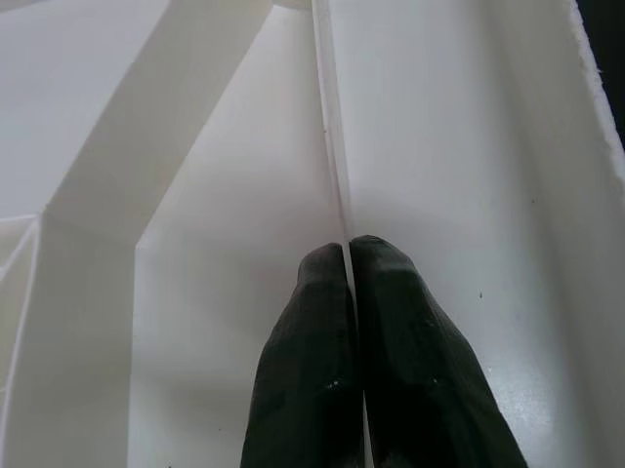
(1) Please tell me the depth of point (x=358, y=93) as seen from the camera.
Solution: 146 mm
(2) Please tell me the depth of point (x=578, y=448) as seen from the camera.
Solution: 93 mm
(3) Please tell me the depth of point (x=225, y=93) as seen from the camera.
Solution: 162 mm
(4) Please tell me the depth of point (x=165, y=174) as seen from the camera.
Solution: 153 mm
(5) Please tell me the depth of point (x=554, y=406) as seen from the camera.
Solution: 96 mm
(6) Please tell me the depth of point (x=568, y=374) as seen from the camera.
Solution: 97 mm
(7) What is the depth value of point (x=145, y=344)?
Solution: 136 mm
